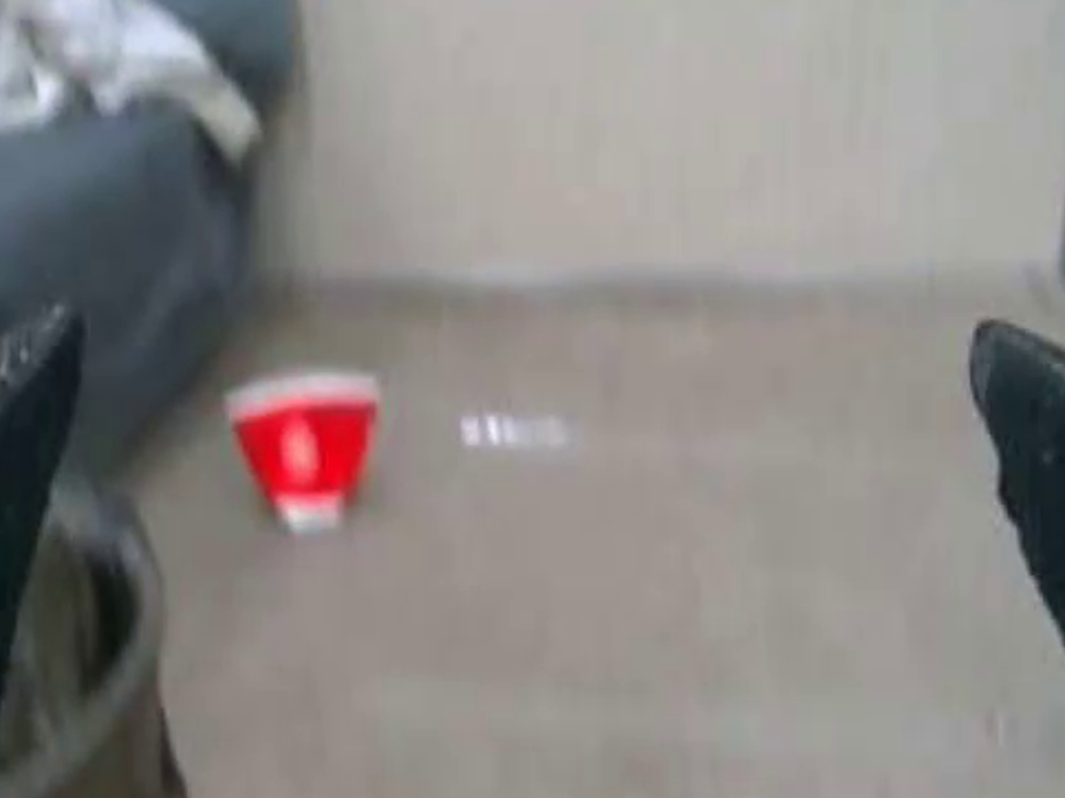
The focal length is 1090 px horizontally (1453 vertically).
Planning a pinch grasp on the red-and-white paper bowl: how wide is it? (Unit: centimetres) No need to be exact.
12 cm.
